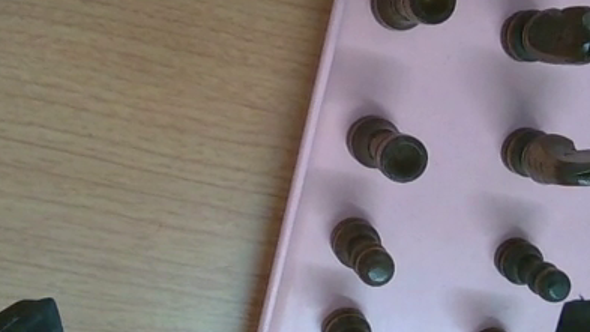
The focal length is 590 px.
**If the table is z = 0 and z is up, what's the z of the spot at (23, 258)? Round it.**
It's 0 cm up.

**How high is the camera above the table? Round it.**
The camera is at 18 cm.

